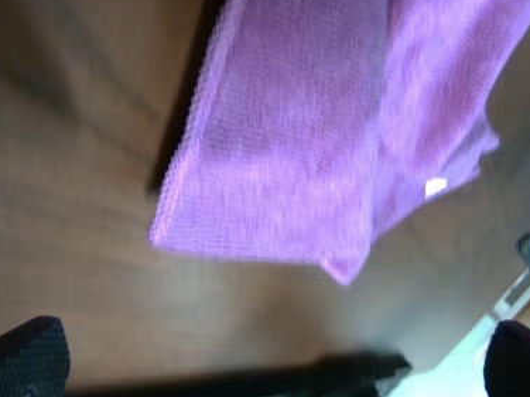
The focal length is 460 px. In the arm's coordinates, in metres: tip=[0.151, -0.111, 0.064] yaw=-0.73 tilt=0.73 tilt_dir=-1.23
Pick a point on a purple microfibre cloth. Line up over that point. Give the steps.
Purple microfibre cloth: pixel (379, 13)
Going straight down, the gripper lands at: (107, 142)
Error right in the image ~ 0.070 m
Error up in the image ~ 0.036 m
Image right, in the arm's axes = (cos(yaw), sin(yaw)) = (cos(-0.73), sin(-0.73)) = (0.745, -0.667)
Image up, in the arm's axes = (-sin(yaw), cos(yaw)) = (0.667, 0.745)
Move = error right * image right + error up * image up = 0.070 * (0.745, -0.667) + 0.036 * (0.667, 0.745) = (0.076, -0.020) m
Target = tip + move = (0.151, -0.111) + (0.076, -0.020) = (0.227, -0.131) m
Length of the move = sqrt(0.076**2 + (-0.020)**2) = 0.079 m
Already lined up (within 0.02 m)? 0.079 >= 0.02, so no
